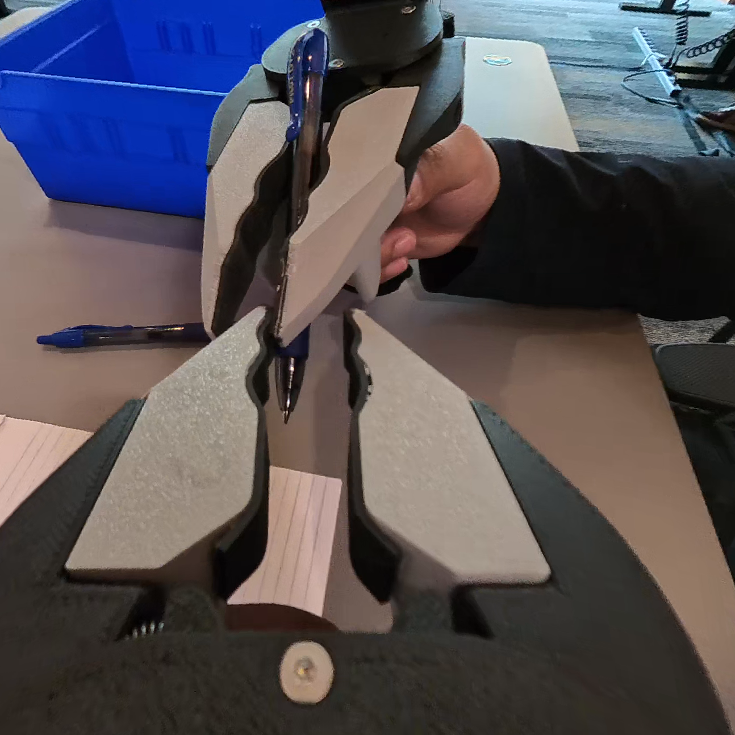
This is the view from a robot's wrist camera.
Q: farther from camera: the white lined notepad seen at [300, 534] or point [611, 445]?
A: Point [611, 445]
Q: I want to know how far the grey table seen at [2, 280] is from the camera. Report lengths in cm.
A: 28.6 cm
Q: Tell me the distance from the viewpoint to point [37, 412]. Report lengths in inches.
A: 9.1 in
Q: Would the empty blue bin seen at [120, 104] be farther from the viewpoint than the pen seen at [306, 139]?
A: Yep
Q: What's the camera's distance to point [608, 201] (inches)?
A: 11.1 in
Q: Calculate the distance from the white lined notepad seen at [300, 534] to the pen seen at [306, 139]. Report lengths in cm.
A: 16.6 cm
